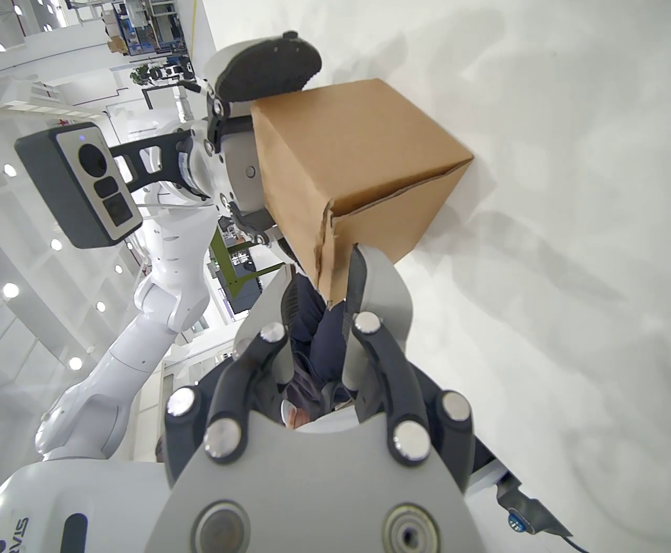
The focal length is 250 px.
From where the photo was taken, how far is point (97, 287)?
5141 millimetres

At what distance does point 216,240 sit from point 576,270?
104.3 cm

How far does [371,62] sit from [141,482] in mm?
522

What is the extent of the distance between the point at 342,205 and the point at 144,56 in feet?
21.902

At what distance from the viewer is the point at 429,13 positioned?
0.103 m

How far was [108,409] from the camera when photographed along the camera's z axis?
1.380ft

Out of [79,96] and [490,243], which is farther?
[79,96]

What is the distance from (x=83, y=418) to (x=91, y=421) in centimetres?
1.4

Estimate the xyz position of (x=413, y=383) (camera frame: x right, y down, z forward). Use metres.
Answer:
(0.023, 0.032, 0.066)

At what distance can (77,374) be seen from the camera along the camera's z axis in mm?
4017

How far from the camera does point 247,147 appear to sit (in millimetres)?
167

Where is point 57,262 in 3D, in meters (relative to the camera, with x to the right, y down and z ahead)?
(-5.113, -0.020, 4.409)

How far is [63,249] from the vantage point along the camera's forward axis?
4609mm

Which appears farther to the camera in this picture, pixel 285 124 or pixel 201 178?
pixel 201 178

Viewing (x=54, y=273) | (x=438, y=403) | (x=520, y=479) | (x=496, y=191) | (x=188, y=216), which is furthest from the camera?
(x=54, y=273)

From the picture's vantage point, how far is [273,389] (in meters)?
0.079

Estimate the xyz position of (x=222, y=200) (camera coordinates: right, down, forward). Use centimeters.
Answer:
(-8.4, -5.1, 20.0)

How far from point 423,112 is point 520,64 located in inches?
2.01

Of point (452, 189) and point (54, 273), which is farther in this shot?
point (54, 273)

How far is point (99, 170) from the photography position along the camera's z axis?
0.442 feet

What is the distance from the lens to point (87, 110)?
5065 millimetres

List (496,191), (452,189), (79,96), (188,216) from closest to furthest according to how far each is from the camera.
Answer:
1. (496,191)
2. (452,189)
3. (188,216)
4. (79,96)

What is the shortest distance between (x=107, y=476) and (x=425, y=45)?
541 mm
